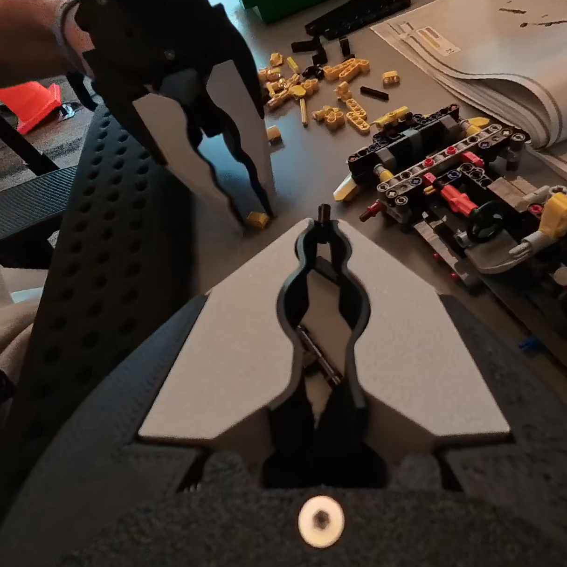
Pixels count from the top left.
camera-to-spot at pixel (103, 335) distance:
22.9cm
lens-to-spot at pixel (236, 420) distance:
6.9cm
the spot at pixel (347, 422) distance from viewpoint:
17.6cm
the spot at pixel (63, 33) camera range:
27.7cm
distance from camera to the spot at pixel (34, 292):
36.3cm
